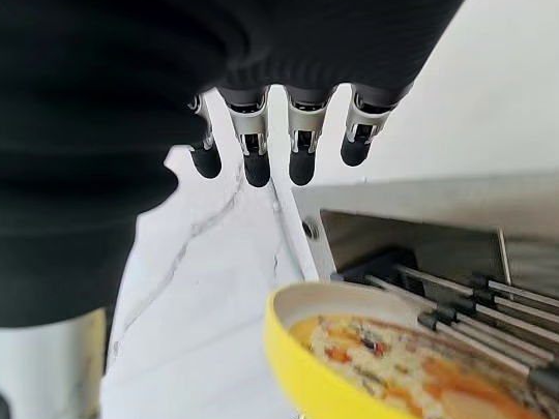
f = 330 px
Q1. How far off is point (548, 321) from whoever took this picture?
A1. 18.3 cm

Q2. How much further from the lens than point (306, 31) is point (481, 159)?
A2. 6.4 cm

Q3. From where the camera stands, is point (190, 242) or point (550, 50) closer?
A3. point (550, 50)

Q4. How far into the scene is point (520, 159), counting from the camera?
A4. 11.2 cm

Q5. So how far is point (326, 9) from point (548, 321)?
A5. 21.2 cm

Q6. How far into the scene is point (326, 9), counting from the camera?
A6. 5.7 cm

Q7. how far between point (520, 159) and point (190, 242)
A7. 35.6 cm

